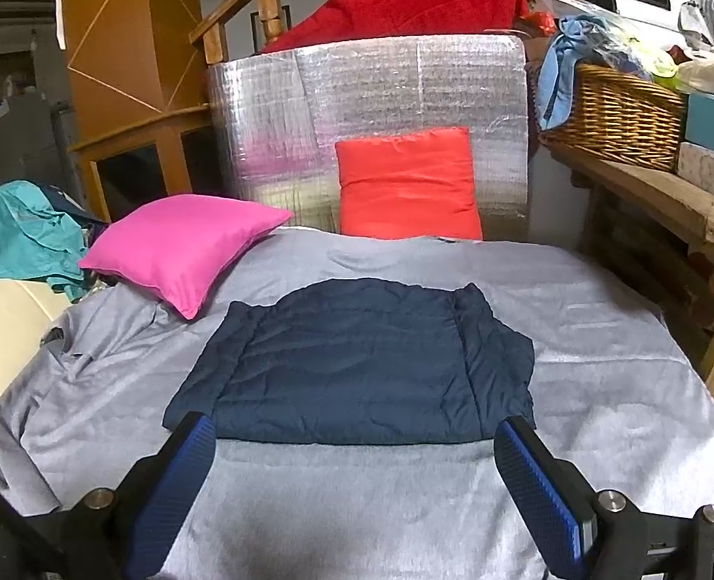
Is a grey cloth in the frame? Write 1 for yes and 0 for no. 1
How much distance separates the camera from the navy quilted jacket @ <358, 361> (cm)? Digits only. 51.7
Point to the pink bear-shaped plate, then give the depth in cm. Pink bear-shaped plate not visible
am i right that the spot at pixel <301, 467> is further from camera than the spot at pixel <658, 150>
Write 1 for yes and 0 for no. 0
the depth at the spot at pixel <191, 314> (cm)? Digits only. 75.1
